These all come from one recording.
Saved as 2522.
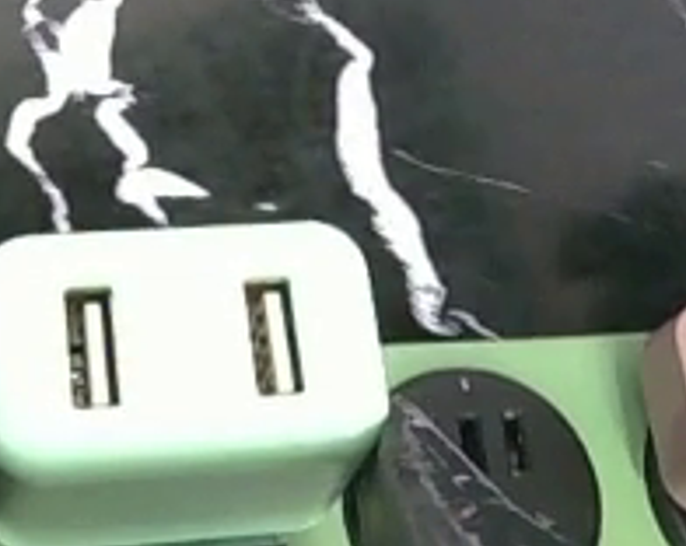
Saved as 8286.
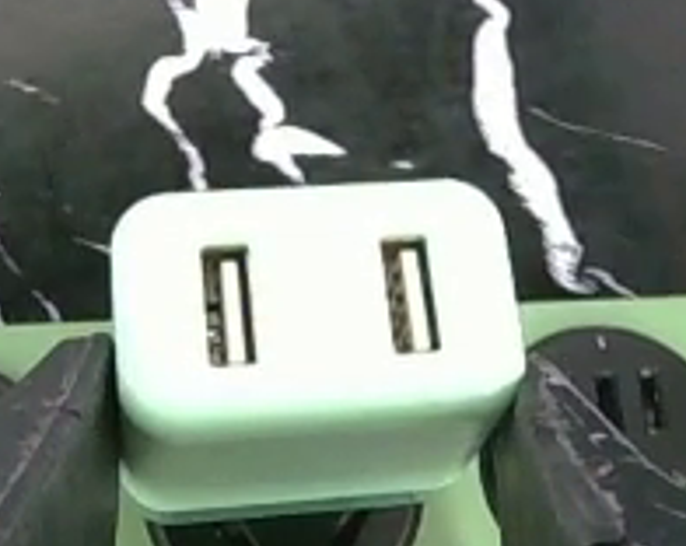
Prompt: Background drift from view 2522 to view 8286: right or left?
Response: right

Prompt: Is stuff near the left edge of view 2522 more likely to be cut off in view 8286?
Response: no

